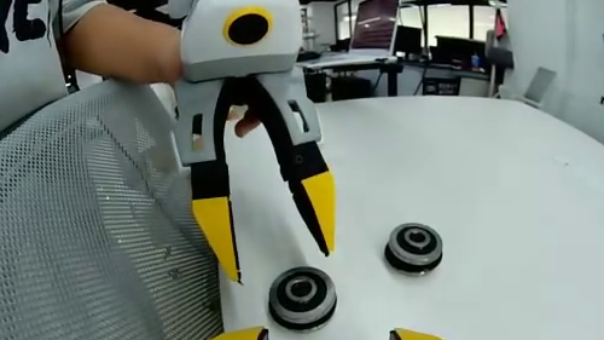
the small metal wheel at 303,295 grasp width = 41 millimeters
